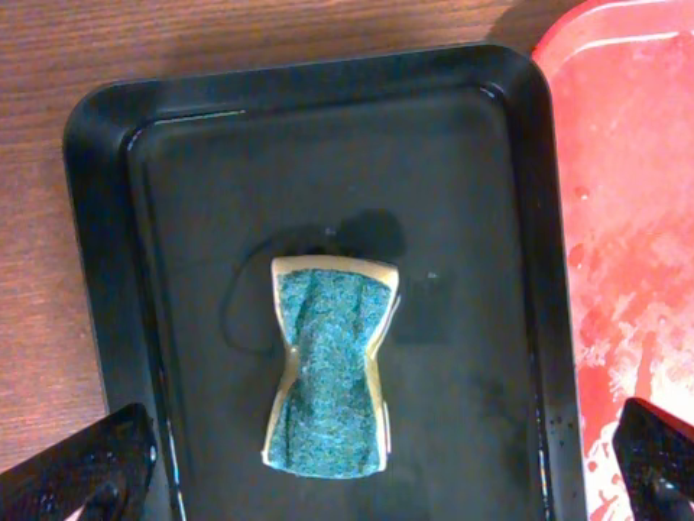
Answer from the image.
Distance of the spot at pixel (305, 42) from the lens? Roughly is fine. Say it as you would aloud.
two hundred twenty-four millimetres

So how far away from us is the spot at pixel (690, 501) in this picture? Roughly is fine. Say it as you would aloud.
seventy millimetres

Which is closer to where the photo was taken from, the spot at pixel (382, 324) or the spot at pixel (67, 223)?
the spot at pixel (382, 324)

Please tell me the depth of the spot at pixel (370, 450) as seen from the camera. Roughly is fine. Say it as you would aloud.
two hundred two millimetres

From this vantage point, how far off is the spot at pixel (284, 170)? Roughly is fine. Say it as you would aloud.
two hundred twenty-two millimetres

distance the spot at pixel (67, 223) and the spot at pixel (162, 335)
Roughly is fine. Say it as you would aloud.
seventy millimetres

